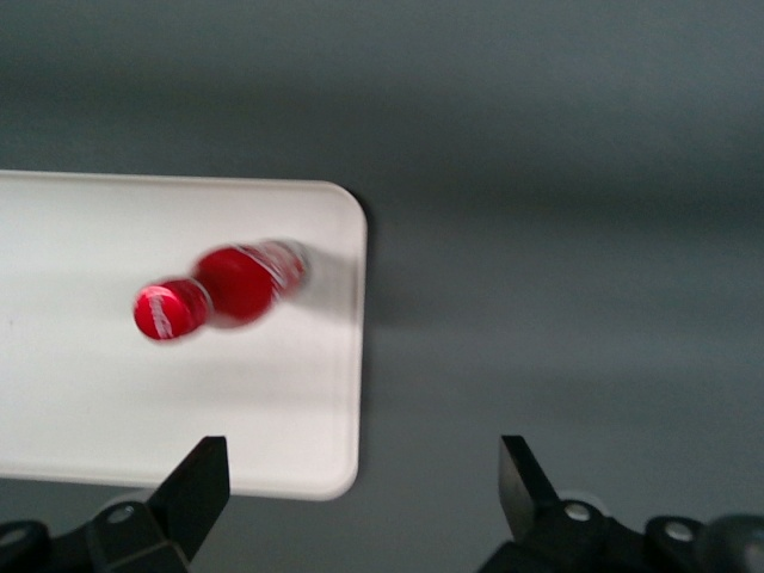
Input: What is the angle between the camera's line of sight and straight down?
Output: about 8°
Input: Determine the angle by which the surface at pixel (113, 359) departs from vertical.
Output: about 90°
